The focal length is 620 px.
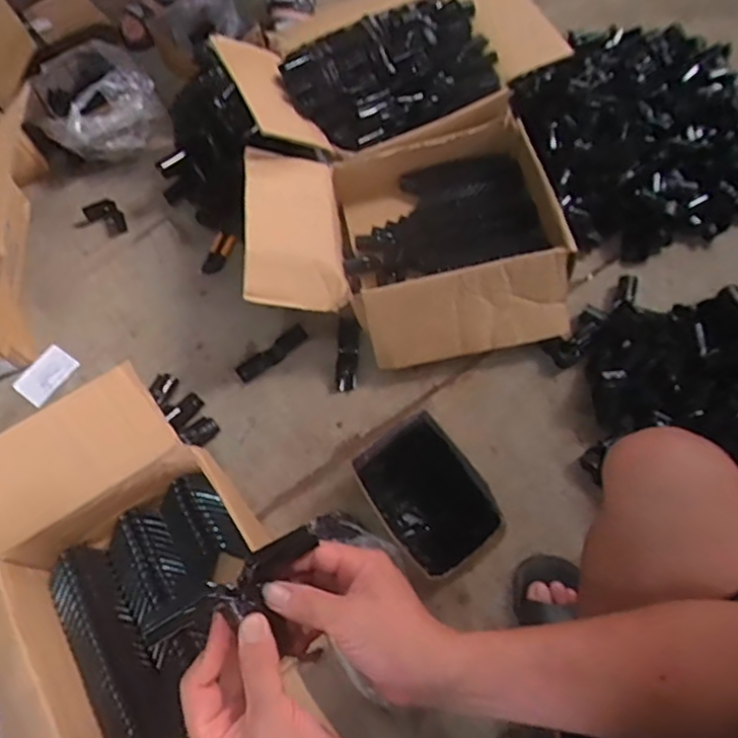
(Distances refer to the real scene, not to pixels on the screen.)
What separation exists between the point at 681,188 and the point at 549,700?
0.964 meters

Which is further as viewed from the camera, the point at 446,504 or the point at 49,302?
the point at 49,302

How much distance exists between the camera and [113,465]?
82.1 cm

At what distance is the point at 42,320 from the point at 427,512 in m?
0.729

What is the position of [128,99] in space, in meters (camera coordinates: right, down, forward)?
(-0.459, -0.513, 1.187)

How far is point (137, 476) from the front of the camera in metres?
0.855

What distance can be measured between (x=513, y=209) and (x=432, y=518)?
20.41 inches

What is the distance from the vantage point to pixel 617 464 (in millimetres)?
492

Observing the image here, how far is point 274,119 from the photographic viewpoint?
3.163ft

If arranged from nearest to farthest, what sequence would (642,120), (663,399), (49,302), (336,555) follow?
(336,555)
(663,399)
(49,302)
(642,120)

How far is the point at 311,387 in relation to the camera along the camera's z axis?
986 mm

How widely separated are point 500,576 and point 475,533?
6.9cm

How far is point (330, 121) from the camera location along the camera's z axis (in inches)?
42.26

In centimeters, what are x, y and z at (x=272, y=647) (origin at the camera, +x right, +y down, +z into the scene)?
(-6.5, 18.7, 41.8)

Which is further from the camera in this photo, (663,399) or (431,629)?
(663,399)

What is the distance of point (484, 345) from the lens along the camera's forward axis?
3.173ft

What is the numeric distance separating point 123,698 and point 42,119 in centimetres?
104.7

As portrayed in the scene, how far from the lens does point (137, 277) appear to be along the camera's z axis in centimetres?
109.9

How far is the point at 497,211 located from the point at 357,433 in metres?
0.431

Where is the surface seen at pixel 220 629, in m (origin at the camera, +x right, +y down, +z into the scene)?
(-0.102, 0.178, 0.427)

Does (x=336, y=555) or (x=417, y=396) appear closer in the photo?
(x=336, y=555)

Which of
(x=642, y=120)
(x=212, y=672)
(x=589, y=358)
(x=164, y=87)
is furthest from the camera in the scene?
(x=164, y=87)

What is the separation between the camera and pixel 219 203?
3.646 ft
